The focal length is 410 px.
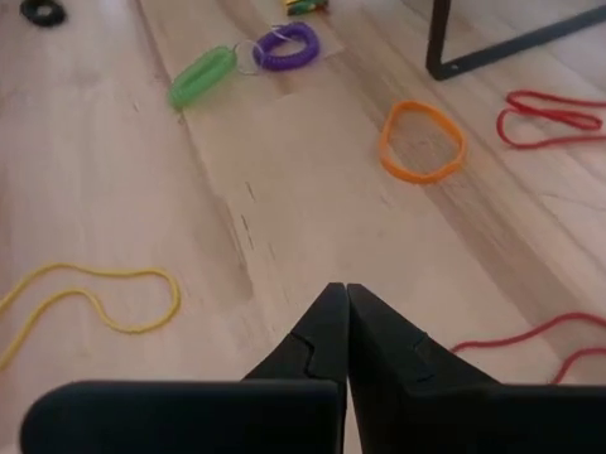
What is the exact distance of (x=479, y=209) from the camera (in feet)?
0.729

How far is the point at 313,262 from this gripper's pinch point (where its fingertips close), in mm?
108

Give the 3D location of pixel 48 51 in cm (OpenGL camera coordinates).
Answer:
(-22.8, 15.8, -36.9)

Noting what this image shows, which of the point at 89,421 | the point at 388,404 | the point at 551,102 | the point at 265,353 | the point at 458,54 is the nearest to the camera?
the point at 89,421

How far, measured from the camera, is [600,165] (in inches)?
8.99

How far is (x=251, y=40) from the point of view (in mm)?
339

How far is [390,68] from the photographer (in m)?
0.298

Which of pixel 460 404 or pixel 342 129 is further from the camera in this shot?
pixel 342 129

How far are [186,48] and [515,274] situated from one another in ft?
0.998

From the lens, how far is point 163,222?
24.4 centimetres

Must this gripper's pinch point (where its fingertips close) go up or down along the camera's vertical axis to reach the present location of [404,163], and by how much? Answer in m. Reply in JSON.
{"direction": "up", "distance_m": 0.058}

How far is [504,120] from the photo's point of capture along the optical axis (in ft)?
0.840

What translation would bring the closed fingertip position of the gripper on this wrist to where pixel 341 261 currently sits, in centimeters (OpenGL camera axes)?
(0.7, 0.1, -10.6)

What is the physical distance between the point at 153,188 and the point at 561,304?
23.6 cm

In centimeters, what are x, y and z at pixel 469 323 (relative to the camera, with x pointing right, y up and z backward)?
(7.8, -4.5, -18.9)

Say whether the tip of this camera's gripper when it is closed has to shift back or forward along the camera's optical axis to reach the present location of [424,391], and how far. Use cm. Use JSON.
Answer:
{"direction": "back", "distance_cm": 5.4}

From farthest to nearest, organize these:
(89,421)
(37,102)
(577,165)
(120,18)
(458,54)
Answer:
1. (120,18)
2. (37,102)
3. (458,54)
4. (577,165)
5. (89,421)

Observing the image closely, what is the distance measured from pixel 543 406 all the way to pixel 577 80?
12.16 inches

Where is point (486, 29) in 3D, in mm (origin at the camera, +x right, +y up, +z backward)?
(142, 152, -309)

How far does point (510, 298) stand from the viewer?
19.3 cm

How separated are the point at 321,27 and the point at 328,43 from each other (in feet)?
0.083

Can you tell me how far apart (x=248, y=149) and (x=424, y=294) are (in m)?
0.146

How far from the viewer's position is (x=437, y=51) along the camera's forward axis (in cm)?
26.8

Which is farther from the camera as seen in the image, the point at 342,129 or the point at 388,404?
the point at 342,129

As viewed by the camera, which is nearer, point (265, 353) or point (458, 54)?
point (265, 353)

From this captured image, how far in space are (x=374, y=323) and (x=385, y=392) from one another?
0.051 ft

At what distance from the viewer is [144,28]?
37.0cm
